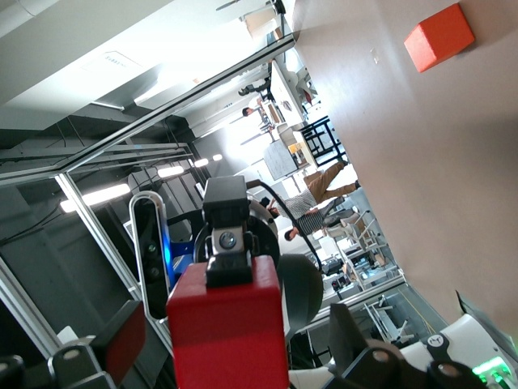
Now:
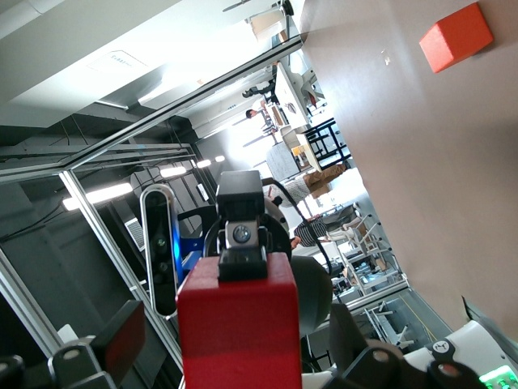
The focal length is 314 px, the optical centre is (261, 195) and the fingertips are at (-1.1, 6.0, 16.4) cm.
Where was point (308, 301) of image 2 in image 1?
[300, 299]
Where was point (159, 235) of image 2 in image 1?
[150, 241]
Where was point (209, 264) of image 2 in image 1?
[197, 271]
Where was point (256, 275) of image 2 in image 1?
[242, 281]
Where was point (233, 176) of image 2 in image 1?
[219, 182]
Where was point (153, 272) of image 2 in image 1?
[145, 278]
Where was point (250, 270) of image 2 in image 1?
[236, 275]
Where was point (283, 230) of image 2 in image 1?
[271, 231]
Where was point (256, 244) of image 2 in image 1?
[242, 249]
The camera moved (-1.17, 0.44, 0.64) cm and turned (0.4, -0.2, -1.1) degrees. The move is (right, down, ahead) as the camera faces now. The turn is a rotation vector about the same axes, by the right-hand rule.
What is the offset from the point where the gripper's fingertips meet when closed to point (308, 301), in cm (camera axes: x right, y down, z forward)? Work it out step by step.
In image 1: (300, 299)
Lens distortion: small
Without the rotation = (300, 299) rotated by (-0.4, 0.2, 1.1) degrees = (299, 302)
Parallax in x = 299 − 308 = -9 px, too small to triangulate
Estimated depth ≈ 29.9 cm
Right of the camera = (x − centre x) × depth ÷ focal length = (308 − 261) × 29.9 ÷ 314 = 4.5 cm
Down from the camera = (y − centre y) × depth ÷ focal length = (301 − 195) × 29.9 ÷ 314 = 10.1 cm
From the fingertips = (right, down, depth) − fingertips = (4.5, 10.1, 29.9) − (-1.1, 6.0, 16.4) = (5.6, 4.1, 13.5) cm
Would the fingertips close on that exact spot? no
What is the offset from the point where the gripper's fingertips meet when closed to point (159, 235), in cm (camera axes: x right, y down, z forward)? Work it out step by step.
In image 1: (150, 241)
Lens distortion: small
Without the rotation = (150, 241) rotated by (-0.4, 0.2, 1.1) degrees = (150, 241)
Parallax in x = 150 − 159 = -9 px, too small to triangulate
Estimated depth ≈ 27.0 cm
Right of the camera = (x − centre x) × depth ÷ focal length = (159 − 261) × 27.0 ÷ 314 = -8.8 cm
Down from the camera = (y − centre y) × depth ÷ focal length = (235 − 195) × 27.0 ÷ 314 = 3.4 cm
From the fingertips = (right, down, depth) − fingertips = (-8.8, 3.4, 27.0) − (-1.1, 6.0, 16.4) = (-7.7, -2.6, 10.6) cm
Would the fingertips close on that exact spot? no
